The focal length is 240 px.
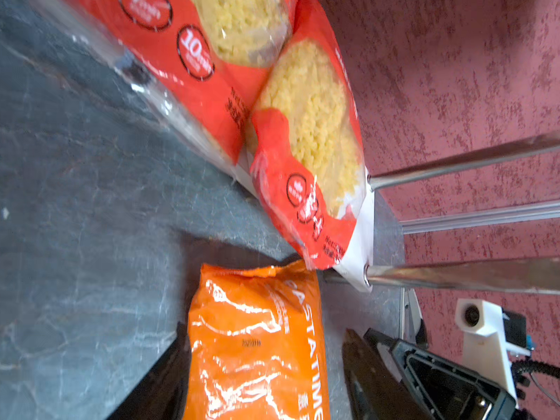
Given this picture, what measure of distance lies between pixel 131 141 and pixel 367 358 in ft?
0.668

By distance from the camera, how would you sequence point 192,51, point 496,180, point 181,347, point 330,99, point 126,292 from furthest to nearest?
point 496,180 → point 330,99 → point 126,292 → point 192,51 → point 181,347

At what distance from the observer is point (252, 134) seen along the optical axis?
0.141 metres

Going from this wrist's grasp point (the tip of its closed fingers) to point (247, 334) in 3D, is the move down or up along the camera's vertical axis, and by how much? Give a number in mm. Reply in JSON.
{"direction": "down", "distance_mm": 44}

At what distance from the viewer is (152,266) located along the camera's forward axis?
181 mm

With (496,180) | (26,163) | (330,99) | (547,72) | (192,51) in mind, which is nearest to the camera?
(192,51)

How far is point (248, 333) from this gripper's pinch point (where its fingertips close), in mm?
108

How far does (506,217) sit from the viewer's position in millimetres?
732

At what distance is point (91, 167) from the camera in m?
0.158

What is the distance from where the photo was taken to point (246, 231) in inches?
10.45

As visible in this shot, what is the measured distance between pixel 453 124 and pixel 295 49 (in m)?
0.490

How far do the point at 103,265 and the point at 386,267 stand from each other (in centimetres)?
32.9

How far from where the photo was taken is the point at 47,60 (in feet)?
0.483

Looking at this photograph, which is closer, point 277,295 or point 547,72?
point 277,295

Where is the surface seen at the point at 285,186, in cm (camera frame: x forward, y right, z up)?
(15.9, 0.3, 1.5)

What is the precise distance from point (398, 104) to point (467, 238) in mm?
531

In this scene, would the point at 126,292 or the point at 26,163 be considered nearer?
the point at 26,163

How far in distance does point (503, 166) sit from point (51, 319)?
0.826 meters

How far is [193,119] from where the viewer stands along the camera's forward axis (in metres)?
0.123

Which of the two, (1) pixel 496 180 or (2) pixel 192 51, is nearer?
(2) pixel 192 51

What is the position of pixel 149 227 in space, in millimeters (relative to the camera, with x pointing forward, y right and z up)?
(183, -105, -13)

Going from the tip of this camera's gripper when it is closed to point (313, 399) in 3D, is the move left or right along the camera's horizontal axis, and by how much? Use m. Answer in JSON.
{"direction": "right", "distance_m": 0.036}

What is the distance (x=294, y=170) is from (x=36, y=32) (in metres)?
0.190

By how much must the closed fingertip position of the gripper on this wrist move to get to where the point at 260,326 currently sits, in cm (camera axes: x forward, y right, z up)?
(10.2, -1.1, -4.0)

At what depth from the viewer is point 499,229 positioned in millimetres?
742

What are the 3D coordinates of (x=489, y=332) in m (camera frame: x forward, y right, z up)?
(0.243, 0.204, -0.111)

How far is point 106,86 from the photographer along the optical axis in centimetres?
17.4
